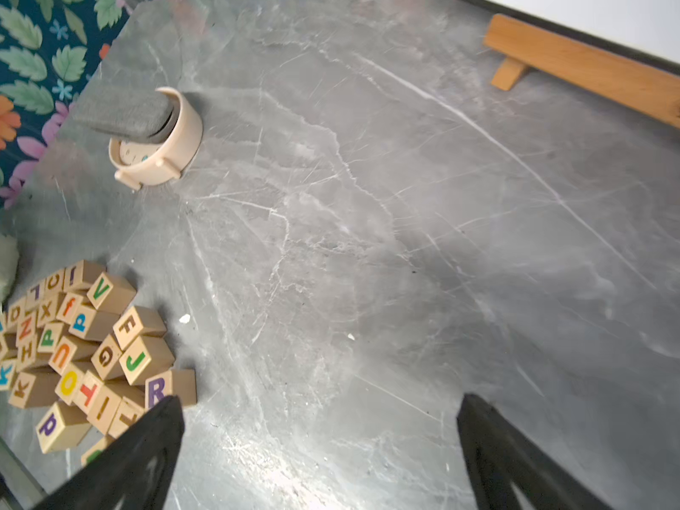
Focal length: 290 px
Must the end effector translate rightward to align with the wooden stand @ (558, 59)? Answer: Yes.
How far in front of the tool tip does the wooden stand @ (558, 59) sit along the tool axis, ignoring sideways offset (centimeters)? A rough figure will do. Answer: About 18 cm.
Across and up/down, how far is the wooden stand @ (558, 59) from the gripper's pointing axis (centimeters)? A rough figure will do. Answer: 17 cm to the right; 11 cm up.
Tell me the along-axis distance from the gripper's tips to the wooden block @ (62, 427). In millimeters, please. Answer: About 105 mm.
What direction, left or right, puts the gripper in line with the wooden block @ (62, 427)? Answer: Left.
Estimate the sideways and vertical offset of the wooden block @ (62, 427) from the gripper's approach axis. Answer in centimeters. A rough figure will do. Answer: 24 cm to the left; 17 cm down.
